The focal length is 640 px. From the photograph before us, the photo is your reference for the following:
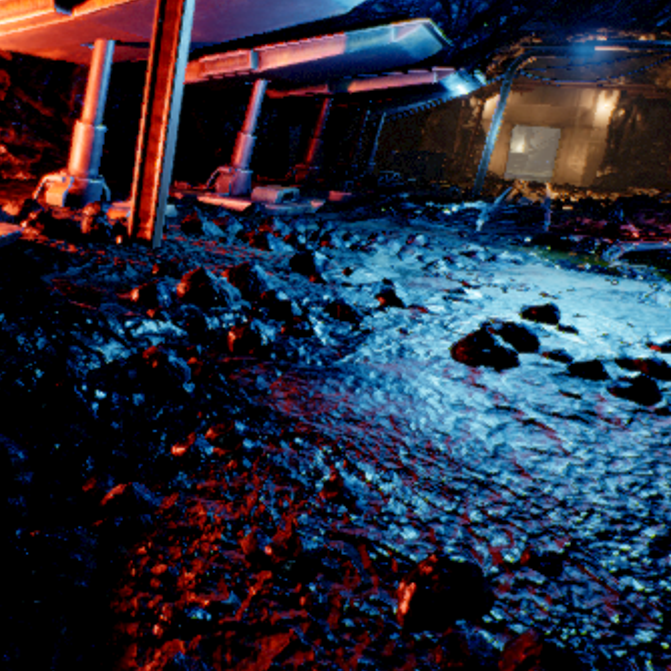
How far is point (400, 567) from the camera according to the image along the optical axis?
158 centimetres

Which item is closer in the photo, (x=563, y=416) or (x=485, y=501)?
(x=485, y=501)

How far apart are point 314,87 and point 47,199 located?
588 cm

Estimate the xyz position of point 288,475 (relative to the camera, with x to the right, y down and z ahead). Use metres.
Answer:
(-0.15, 0.40, 1.90)

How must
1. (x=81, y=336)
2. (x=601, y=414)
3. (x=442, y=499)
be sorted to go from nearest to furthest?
(x=442, y=499)
(x=81, y=336)
(x=601, y=414)

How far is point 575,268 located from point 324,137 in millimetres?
10349

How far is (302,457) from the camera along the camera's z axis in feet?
6.64

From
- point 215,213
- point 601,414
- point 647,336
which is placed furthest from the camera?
point 215,213

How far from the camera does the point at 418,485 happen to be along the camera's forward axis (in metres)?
1.98

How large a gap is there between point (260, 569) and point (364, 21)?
6719mm

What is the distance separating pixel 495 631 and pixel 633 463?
1.13 m

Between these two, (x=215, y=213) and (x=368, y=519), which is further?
(x=215, y=213)

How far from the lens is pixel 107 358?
2526 millimetres

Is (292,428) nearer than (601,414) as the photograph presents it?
Yes

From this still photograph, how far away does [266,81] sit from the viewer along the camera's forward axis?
810 centimetres

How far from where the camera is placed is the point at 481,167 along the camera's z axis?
1635 centimetres

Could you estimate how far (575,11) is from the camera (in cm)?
1325

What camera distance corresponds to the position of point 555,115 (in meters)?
27.2

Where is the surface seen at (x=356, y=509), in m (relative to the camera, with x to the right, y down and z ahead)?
(0.04, 0.46, 1.77)

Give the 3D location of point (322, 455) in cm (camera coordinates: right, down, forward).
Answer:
(-5, 37, 206)

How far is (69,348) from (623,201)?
12.4 meters

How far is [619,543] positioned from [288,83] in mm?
7842

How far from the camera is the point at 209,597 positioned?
4.58 ft
